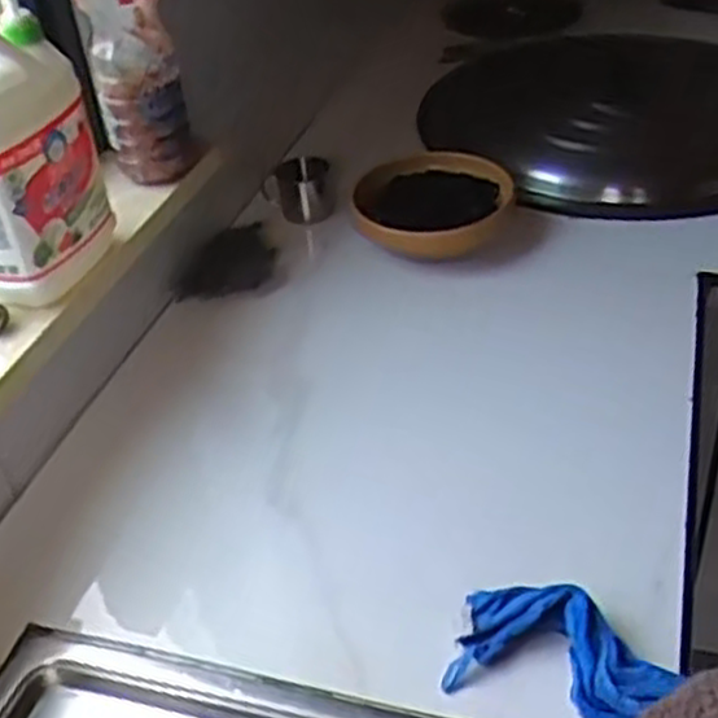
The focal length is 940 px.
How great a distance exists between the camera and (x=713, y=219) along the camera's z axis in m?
1.14

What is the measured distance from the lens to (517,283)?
115.8 cm

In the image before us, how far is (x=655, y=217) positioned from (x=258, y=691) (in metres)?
0.76

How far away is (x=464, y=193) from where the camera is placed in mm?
1222

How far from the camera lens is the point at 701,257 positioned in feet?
3.59

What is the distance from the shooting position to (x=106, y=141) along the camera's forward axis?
41.21 inches

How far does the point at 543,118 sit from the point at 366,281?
0.38 metres

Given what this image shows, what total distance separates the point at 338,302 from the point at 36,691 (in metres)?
0.56

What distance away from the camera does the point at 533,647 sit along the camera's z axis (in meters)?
0.72

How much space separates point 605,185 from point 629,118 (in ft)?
0.38

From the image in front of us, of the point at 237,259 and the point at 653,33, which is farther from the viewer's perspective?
the point at 653,33

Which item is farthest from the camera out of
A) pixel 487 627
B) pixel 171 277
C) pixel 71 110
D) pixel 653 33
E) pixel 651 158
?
pixel 653 33

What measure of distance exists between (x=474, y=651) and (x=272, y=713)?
0.16 meters

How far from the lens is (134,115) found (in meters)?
0.98

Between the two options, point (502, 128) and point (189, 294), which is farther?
point (502, 128)

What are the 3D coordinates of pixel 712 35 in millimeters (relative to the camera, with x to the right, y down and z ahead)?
(531, -487, 1387)

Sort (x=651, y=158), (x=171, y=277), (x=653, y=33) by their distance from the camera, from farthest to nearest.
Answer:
1. (x=653, y=33)
2. (x=651, y=158)
3. (x=171, y=277)

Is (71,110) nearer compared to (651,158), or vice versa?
(71,110)

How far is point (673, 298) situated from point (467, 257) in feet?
0.82

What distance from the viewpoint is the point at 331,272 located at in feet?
3.64

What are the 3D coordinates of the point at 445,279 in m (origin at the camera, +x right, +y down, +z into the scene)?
(0.104, -0.097, 1.135)

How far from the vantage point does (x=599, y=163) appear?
1.25 m

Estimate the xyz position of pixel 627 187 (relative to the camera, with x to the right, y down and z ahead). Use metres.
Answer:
(0.355, -0.227, 1.228)
